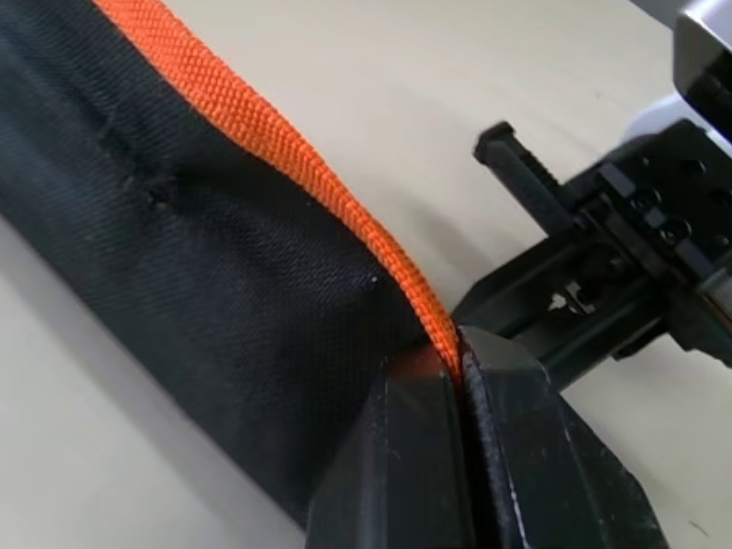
**Question:** How far does the spot at pixel (350, 373) lie from the point of view of this shot? [cm] A rough figure will do.
**Answer:** roughly 10 cm

**Question:** Estimate the camera's range to the spot at pixel (678, 227). [cm] A rough figure will do.
**Answer:** roughly 15 cm

**Question:** camera to the spot at pixel (22, 198) distance pls
[cm] A rough figure will do.
**Answer:** roughly 14 cm

**Question:** For the spot at pixel (639, 195) and the spot at pixel (23, 67), which is farther from the camera?
**Answer:** the spot at pixel (639, 195)

**Question:** From where this photo was taken, how far away is the spot at pixel (584, 335)? [cm] A rough figure will do.
**Answer:** roughly 15 cm

